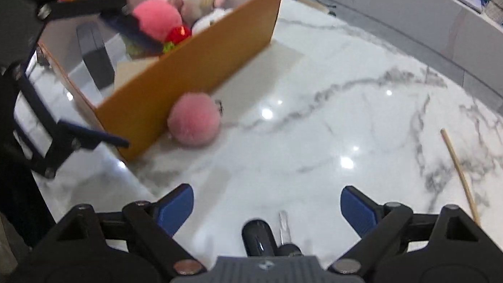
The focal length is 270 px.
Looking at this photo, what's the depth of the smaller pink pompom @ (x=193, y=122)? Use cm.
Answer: 28.7 cm.
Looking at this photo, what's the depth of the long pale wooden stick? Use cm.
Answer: 33.8 cm.
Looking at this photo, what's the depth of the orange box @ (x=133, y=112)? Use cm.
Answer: 24.3 cm.
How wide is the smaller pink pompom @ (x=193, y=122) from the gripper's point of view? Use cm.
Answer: 6.1 cm.
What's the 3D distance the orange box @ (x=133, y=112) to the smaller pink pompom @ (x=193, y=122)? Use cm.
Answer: 6.8 cm.
